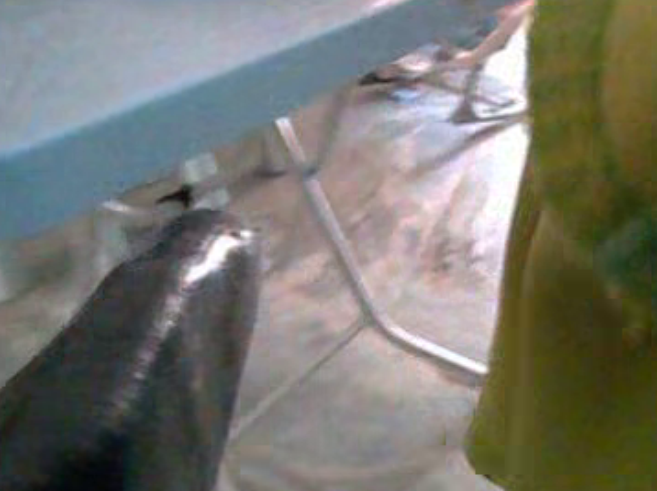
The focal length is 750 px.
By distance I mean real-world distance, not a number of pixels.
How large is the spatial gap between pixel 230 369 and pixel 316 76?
437 mm

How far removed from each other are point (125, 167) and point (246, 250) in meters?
0.337

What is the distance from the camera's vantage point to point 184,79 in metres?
0.436

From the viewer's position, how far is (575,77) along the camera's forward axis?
0.078 metres

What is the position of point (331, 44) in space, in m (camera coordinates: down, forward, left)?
(-0.138, 0.507, -0.002)

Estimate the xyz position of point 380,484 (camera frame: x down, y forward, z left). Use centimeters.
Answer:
(33.5, 105.2, -7.5)

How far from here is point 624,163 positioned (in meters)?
0.075

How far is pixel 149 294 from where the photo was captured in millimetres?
75

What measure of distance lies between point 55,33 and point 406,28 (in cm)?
25.1

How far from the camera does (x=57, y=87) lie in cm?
44.4

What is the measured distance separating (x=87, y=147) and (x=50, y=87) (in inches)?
2.89

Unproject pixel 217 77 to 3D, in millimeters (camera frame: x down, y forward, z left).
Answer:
(-99, 444, 65)

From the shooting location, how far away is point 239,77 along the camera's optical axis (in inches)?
17.92

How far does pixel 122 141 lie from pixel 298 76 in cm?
13.4

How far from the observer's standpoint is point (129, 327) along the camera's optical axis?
7.1cm

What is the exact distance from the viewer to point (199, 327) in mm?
76

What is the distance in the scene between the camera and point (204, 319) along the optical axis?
3.07 inches
